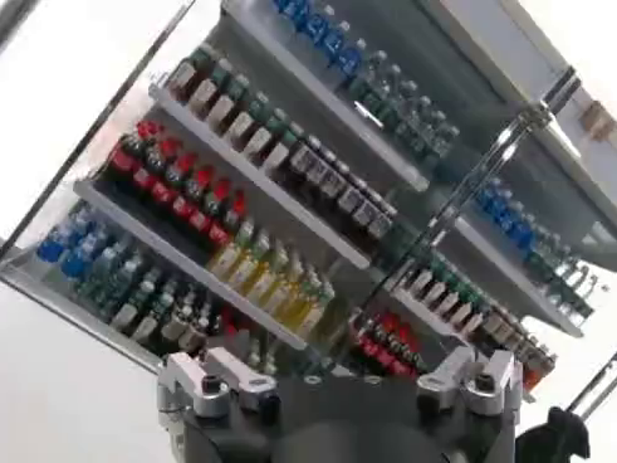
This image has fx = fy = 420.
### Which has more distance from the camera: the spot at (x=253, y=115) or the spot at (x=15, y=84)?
spot at (x=15, y=84)

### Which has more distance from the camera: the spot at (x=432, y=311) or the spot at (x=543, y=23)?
spot at (x=543, y=23)

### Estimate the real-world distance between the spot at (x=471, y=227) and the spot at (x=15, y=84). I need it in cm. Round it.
189

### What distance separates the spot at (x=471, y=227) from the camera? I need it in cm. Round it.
154

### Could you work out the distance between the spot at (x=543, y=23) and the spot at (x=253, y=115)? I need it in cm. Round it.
146

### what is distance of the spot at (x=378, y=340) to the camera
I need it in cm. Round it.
152

